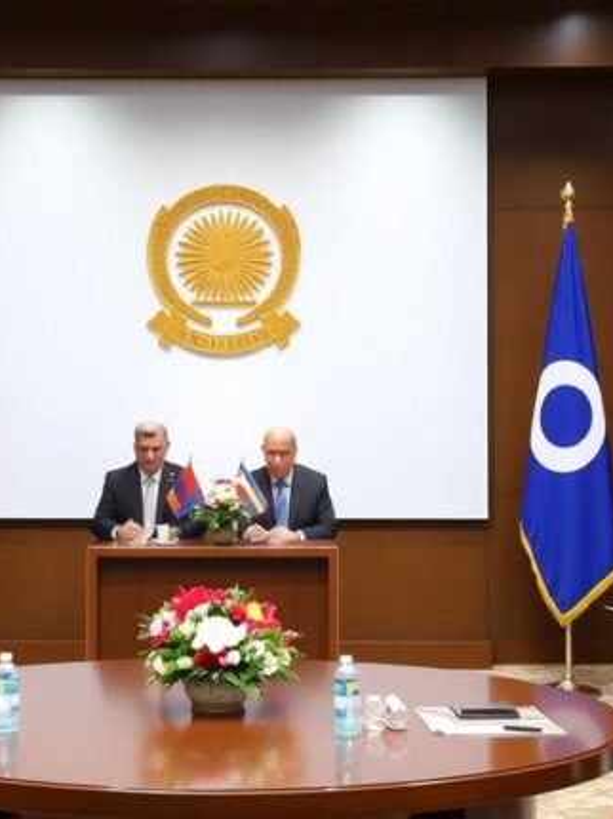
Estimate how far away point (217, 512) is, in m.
6.434
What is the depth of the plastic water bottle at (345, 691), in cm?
349.4
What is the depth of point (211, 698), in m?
3.695
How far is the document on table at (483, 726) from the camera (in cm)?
353.5
